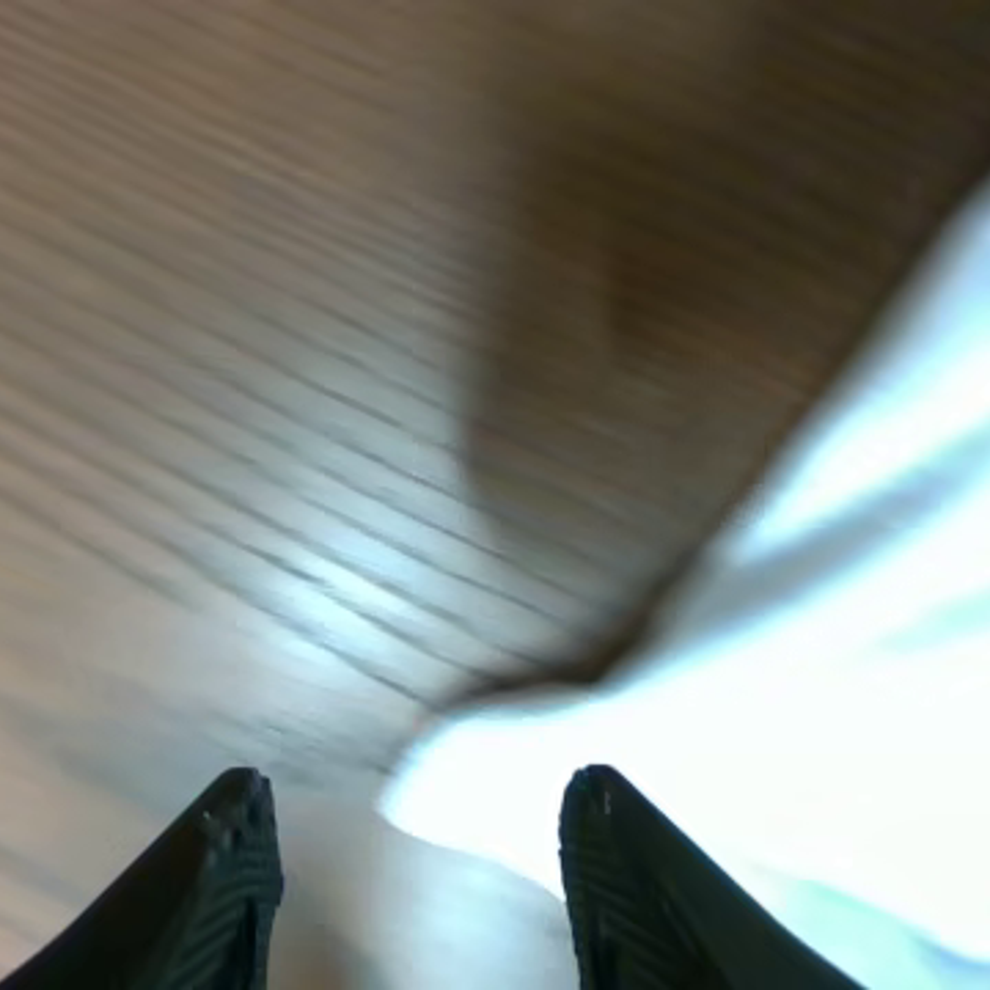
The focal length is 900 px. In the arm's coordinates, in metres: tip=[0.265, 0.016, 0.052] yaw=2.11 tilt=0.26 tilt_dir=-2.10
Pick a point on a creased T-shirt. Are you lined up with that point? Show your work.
Creased T-shirt: pixel (947, 713)
Going straight down, the gripper lands at: (460, 605)
Error right in the image ≈ 0.083 m
Error up in the image ≈ -0.015 m
Image right, in the arm's axes = (cos(yaw), sin(yaw)) = (cos(2.11), sin(2.11)) = (-0.513, 0.858)
Image up, in the arm's axes = (-sin(yaw), cos(yaw)) = (-0.858, -0.513)
Move = error right · image right + error up · image up = 0.083 · (-0.513, 0.858) + (-0.015) · (-0.858, -0.513) = (-0.030, 0.079) m
Target = tip + move = (0.265, 0.016) + (-0.030, 0.079) = (0.235, 0.095) m
Length of the move = √((-0.030)² + 0.079²) = 0.085 m
Lined up (within 0.02 m)? 0.085 ≥ 0.02, so no
